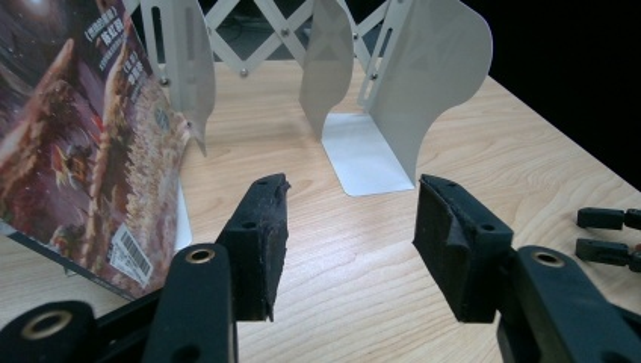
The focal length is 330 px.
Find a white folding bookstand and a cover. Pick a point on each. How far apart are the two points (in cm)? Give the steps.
White folding bookstand: at (428, 73), depth ~ 32.8 cm
Cover: at (94, 133), depth ~ 19.5 cm
Gap in the image plane ~ 25.6 cm
Depth gap = 32.8 - 19.5 = 13.3 cm
Total distance = sqrt(gap in the image plane**2 + depth gap**2) = sqrt(25.6**2 + 13.3**2) = 28.8 cm
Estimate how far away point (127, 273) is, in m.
0.193
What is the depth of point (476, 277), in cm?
7.3
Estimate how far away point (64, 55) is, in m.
0.183
